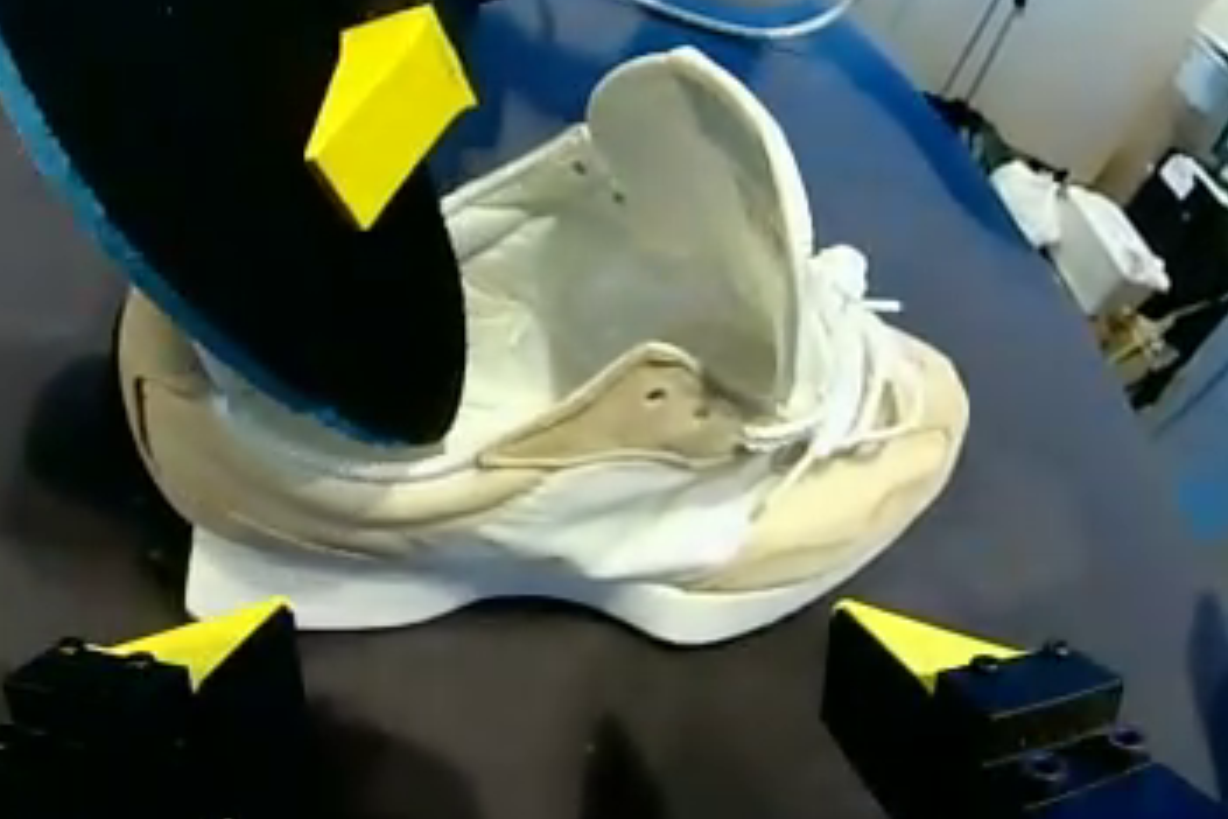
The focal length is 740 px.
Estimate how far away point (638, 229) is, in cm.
18.5
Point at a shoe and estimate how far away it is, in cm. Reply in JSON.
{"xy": [697, 428], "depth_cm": 15.9}
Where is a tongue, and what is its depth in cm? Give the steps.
Position in the image: (704, 173)
Endpoints: (645, 59), (797, 363)
Size in the image = √((797 − 645)² + (363 − 59)²) = 340 px
Real size ≈ 7.2 cm
Depth = focal length × real size ÷ size in the image = 740 × 7.2 ÷ 340 = 15.7 cm
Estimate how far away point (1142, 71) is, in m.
2.059
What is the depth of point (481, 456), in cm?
15.3
